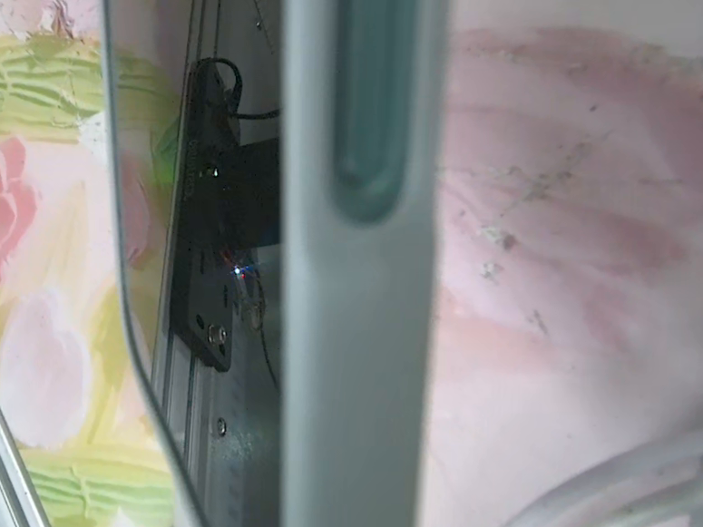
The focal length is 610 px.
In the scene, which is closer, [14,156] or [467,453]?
[467,453]

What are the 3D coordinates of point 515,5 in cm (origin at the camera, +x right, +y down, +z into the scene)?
(3.6, -5.6, 15.3)

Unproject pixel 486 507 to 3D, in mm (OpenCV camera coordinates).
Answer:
(30, 55, 165)

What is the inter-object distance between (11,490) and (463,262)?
220 millimetres

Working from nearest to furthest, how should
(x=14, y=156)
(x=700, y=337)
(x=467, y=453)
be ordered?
(x=700, y=337)
(x=467, y=453)
(x=14, y=156)

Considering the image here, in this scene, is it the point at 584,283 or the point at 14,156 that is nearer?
the point at 584,283

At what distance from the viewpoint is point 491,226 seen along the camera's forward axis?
159 mm

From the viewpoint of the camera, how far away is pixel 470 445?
16.5 centimetres

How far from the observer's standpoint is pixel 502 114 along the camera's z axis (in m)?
0.155

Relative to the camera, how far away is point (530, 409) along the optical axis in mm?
159

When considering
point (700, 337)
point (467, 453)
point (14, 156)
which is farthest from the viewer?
point (14, 156)

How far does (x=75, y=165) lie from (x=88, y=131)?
1.4 centimetres

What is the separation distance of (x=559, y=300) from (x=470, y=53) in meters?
0.058

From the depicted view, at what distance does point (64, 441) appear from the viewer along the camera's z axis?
230mm

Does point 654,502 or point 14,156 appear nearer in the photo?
point 654,502

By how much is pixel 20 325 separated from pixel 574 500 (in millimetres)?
206

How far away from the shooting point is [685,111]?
142 mm

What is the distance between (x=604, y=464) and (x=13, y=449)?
0.741ft

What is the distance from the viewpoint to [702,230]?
0.470 ft

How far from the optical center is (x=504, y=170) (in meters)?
0.157

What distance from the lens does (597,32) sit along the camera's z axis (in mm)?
147

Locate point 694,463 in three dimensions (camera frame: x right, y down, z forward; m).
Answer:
(0.066, 0.037, 0.148)

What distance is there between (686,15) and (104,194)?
6.80 inches
